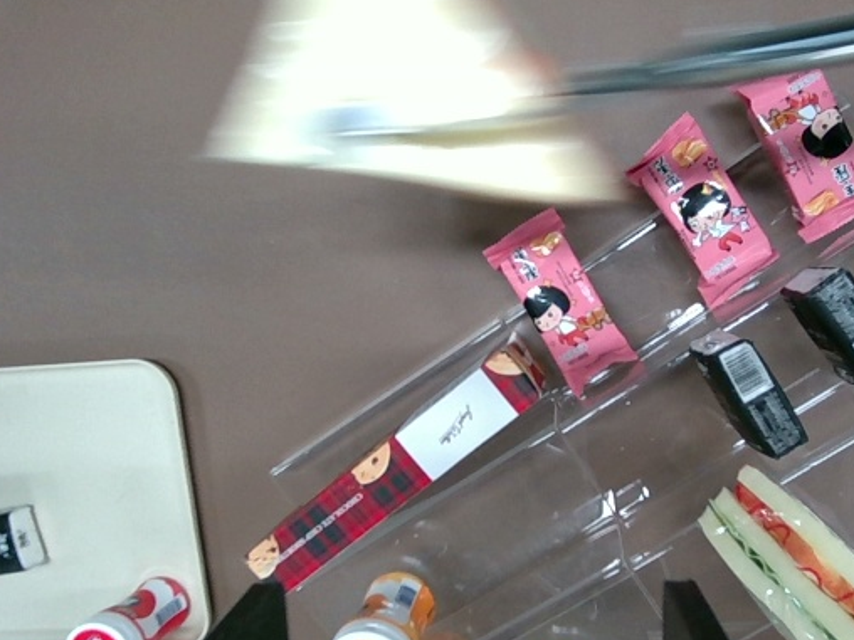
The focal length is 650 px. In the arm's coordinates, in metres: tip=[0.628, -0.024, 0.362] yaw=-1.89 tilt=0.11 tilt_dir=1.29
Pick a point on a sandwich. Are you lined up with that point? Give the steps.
Sandwich: pixel (851, 608)
Going straight down, the gripper lands at: (560, 373)
Error right in the image ≈ 0.148 m
Error up in the image ≈ -0.085 m
Image right, in the arm's axes = (cos(yaw), sin(yaw)) = (cos(-1.89), sin(-1.89)) = (-0.314, -0.949)
Image up, in the arm's axes = (-sin(yaw), cos(yaw)) = (0.949, -0.314)
Move = error right · image right + error up · image up = 0.148 · (-0.314, -0.949) + (-0.085) · (0.949, -0.314) = (-0.127, -0.114) m
Goal = tip + move = (0.628, -0.024) + (-0.127, -0.114) = (0.501, -0.138) m
Distance to move = √((-0.127)² + (-0.114)²) = 0.171 m
Lined up (within 0.02 m)? 0.171 ≥ 0.02, so no
